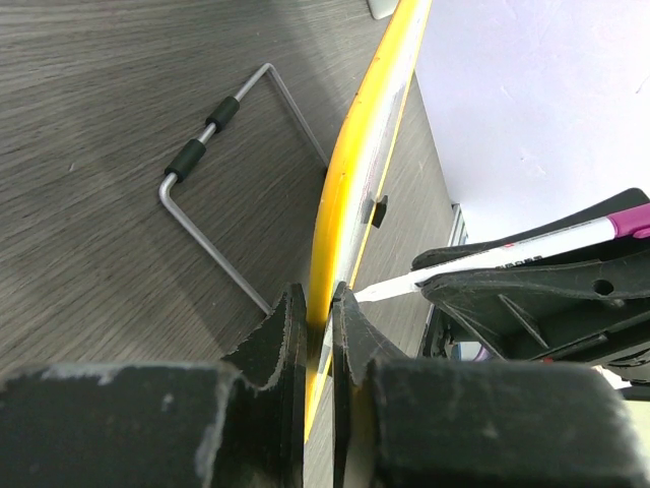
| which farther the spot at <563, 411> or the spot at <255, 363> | the spot at <255, 363> |
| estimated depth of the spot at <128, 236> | 18.2 centimeters |
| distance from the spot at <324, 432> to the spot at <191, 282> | 16.2 centimeters |
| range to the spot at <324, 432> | 29.4 centimeters |
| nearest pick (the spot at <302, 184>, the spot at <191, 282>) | the spot at <191, 282> |
